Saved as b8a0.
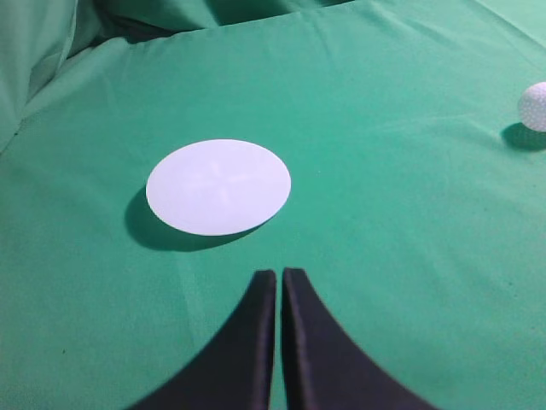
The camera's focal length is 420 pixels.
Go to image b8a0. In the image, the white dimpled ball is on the right.
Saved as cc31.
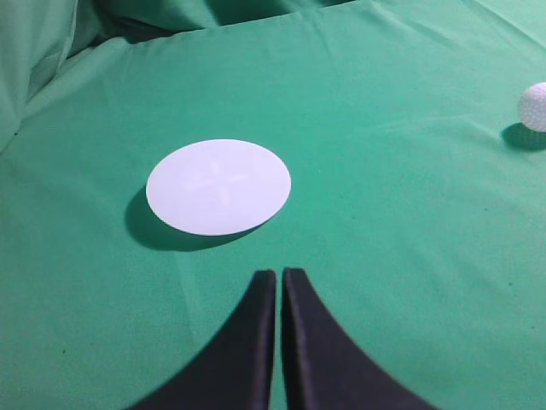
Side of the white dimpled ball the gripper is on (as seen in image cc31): left
